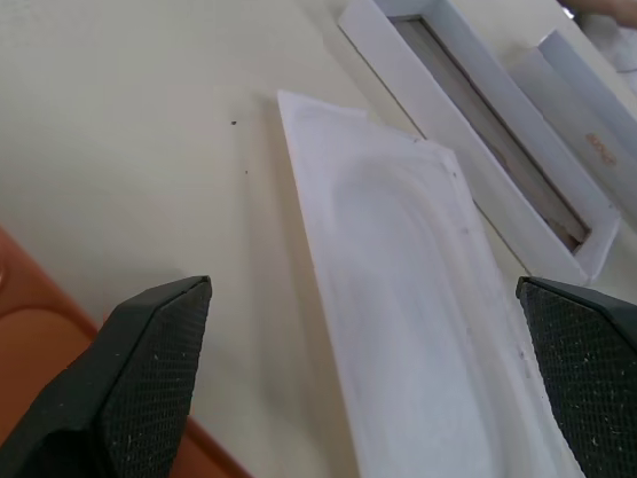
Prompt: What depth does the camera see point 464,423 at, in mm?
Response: 139

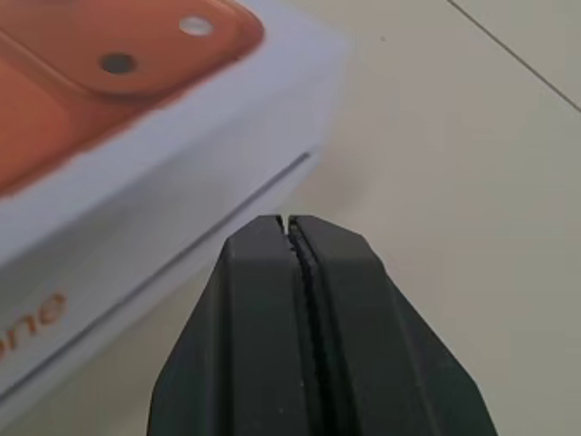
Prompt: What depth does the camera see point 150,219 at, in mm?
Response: 111

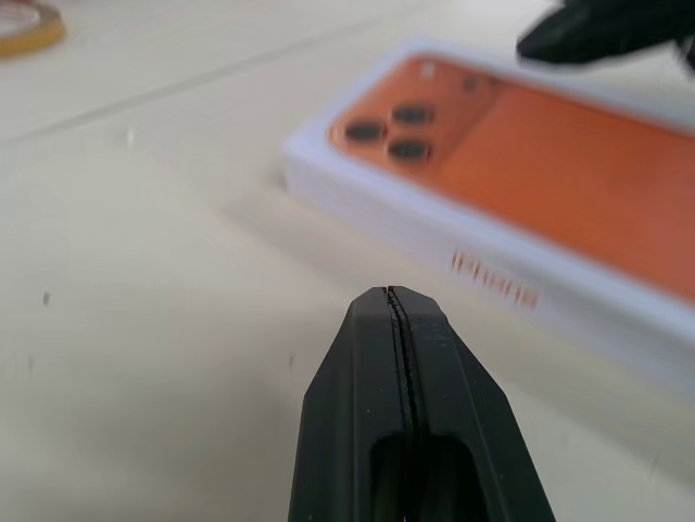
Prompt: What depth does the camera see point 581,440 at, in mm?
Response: 106

